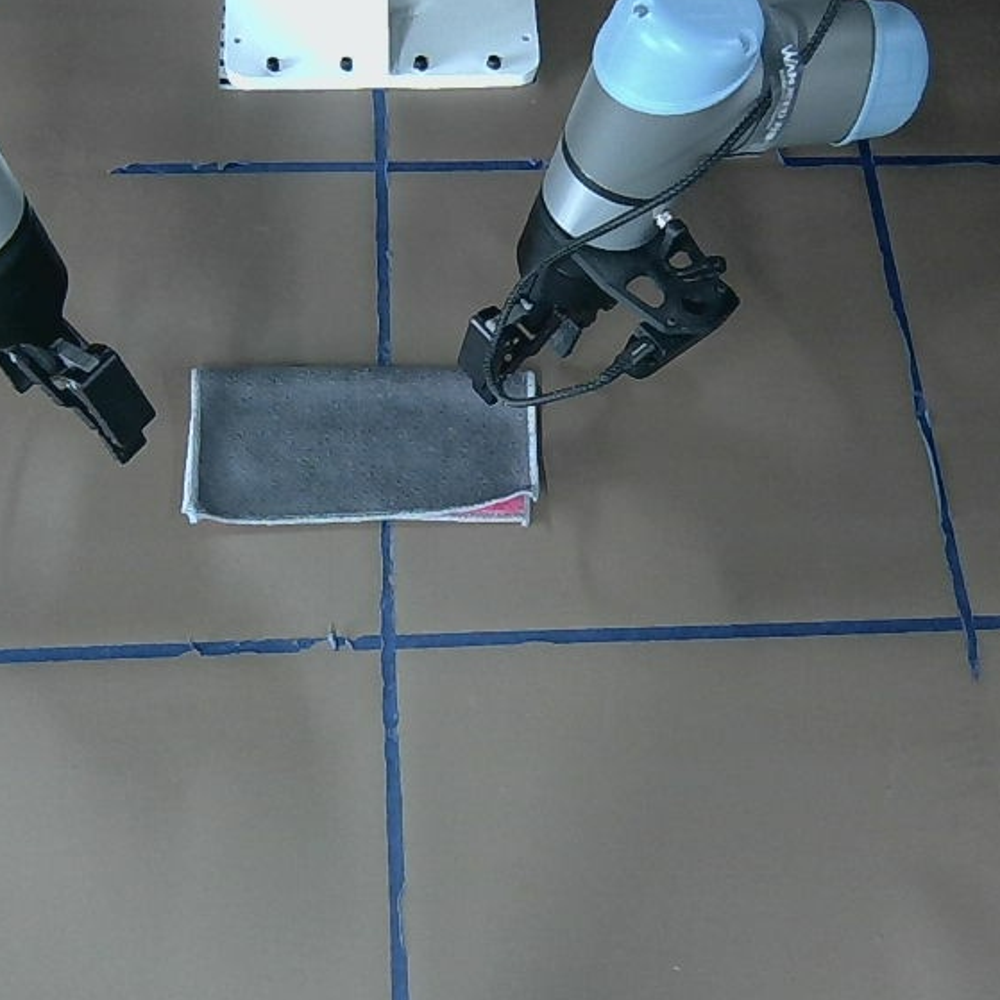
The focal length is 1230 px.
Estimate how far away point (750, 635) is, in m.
0.849
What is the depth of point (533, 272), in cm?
75.6
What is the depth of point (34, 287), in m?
0.624
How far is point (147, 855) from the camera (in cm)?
77.4
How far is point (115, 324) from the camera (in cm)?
92.4
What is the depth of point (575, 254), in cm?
73.4
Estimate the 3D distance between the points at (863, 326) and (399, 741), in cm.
48.2
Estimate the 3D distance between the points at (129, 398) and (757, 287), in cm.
51.6
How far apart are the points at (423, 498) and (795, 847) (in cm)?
33.8
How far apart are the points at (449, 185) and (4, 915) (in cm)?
62.1
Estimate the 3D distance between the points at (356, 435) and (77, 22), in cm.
46.9
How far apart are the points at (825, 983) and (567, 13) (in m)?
0.786
